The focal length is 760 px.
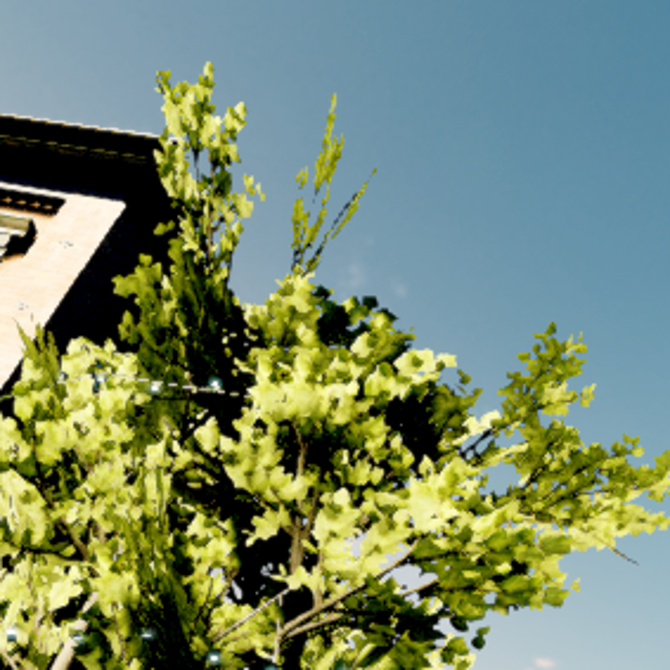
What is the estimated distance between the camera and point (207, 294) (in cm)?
561

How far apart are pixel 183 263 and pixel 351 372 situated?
1.67m

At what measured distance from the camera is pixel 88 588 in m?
5.70

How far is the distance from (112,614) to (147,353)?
206cm

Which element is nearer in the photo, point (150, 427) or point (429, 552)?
point (429, 552)

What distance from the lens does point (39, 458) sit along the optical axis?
4.80 meters

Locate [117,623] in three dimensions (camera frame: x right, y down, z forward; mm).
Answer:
(-1471, 1945, 4894)

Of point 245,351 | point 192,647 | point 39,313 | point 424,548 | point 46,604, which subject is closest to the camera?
point 424,548

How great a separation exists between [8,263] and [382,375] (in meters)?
6.75

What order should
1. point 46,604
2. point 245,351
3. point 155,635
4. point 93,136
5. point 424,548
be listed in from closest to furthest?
point 424,548
point 155,635
point 245,351
point 46,604
point 93,136

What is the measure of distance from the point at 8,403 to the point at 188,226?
3.75 m

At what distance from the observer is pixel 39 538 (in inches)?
187

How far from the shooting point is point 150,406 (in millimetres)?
6244

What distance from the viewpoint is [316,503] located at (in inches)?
189

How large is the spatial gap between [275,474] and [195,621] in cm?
103

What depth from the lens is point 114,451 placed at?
5203 millimetres

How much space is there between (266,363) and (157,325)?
1571 mm

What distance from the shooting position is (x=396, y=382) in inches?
188

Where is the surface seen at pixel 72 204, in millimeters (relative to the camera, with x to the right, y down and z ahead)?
(-3579, -1740, 10035)

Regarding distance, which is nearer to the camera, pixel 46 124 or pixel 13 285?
pixel 13 285

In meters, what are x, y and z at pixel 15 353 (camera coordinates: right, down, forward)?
(-3.61, 0.23, 8.22)

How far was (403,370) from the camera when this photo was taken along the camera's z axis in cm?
476

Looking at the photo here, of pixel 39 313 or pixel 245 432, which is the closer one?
pixel 245 432
